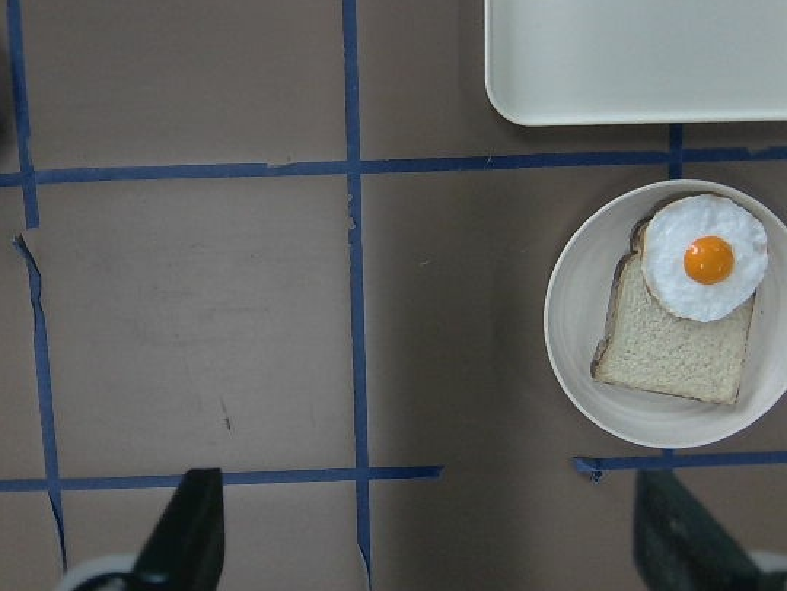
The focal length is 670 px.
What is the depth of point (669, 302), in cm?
49.5
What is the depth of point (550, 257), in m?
0.516
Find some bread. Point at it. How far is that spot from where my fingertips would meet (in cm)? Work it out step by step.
Where the fingertips would meet: at (423, 485), depth ≈ 16.0 cm
Bread: at (650, 350), depth ≈ 50.5 cm
Ahead = object depth - fingertip depth = 50.5 - 16.0 = 34.5 cm
Right of the fingertips ≈ 19.6 cm
Down from the fingertips ≈ 2.5 cm
Distance = √(ahead² + right² + down²) = √(34.5² + 19.6² + 2.5²) = 39.8 cm
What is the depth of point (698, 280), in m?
0.489
